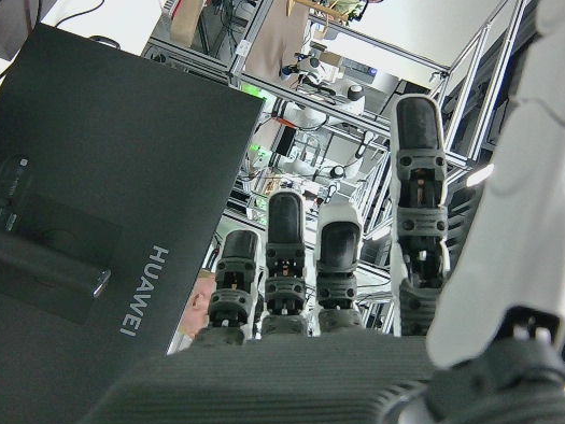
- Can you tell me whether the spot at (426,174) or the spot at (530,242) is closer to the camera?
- the spot at (530,242)
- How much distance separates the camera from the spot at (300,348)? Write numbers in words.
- ten centimetres
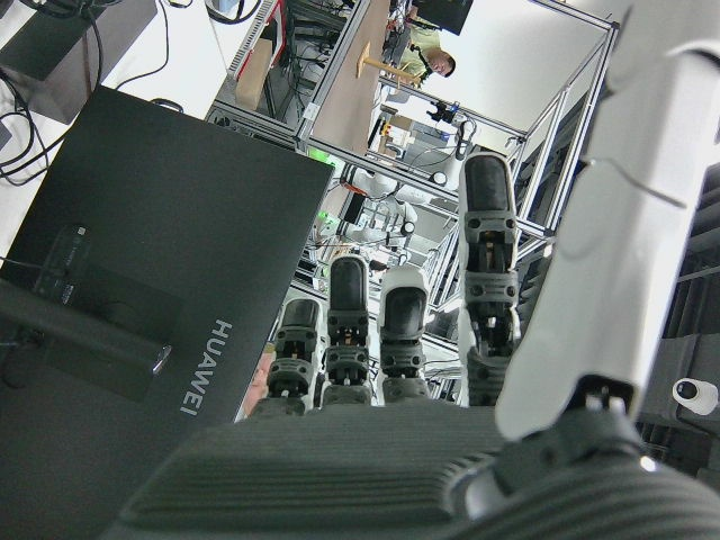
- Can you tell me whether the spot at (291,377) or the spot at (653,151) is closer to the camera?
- the spot at (653,151)
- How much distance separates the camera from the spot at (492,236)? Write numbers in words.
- eighteen centimetres
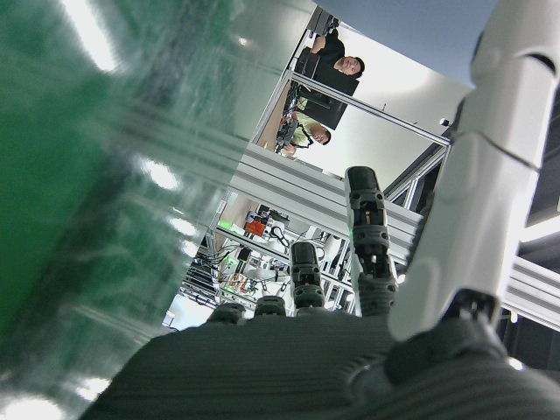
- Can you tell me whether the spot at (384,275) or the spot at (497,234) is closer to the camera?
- the spot at (497,234)
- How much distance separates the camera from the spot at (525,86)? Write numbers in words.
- seven centimetres
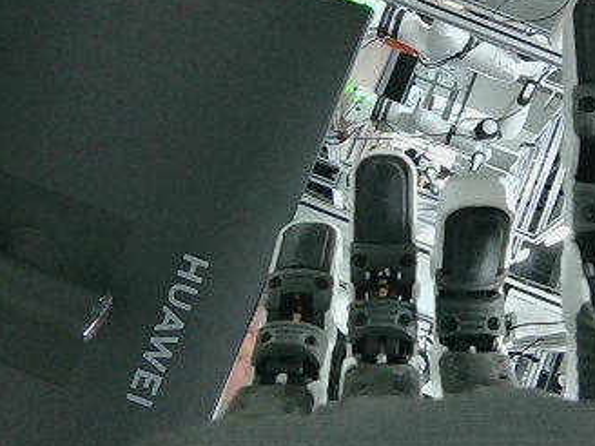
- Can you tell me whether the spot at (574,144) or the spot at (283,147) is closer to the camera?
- the spot at (574,144)
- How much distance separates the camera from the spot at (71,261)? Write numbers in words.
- sixty-one centimetres
